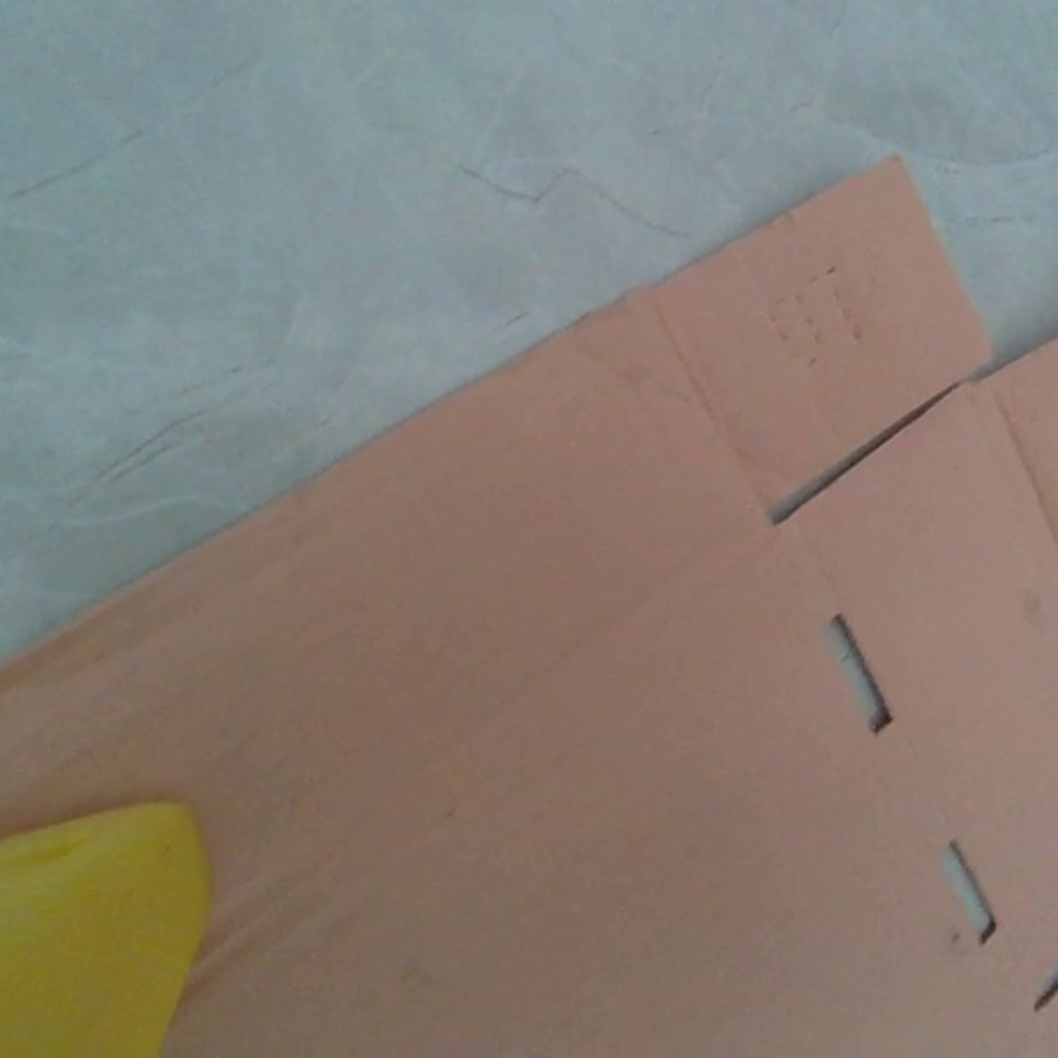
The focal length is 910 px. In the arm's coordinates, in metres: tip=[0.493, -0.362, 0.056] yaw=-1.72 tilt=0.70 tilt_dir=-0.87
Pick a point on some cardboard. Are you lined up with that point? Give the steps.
Cardboard: at (502, 712)
Where the gripper would land if it went straight down: (554, 790)
Offset right in the picture ~ -0.007 m
Offset up in the picture ~ 0.010 m
Picture right, in the arm's axes = (cos(yaw), sin(yaw)) = (cos(-1.72), sin(-1.72)) = (-0.149, -0.989)
Picture up, in the arm's axes = (-sin(yaw), cos(yaw)) = (0.989, -0.149)
Move = offset right * picture right + offset up * picture up = -0.007 * (-0.149, -0.989) + 0.010 * (0.989, -0.149) = (0.011, 0.005) m
New position = tip + move = (0.493, -0.362) + (0.011, 0.005) = (0.504, -0.357) m
Distance to move = sqrt(0.011**2 + 0.005**2) = 0.012 m
Lined up (within 0.02 m)? 0.012 < 0.02, so yes
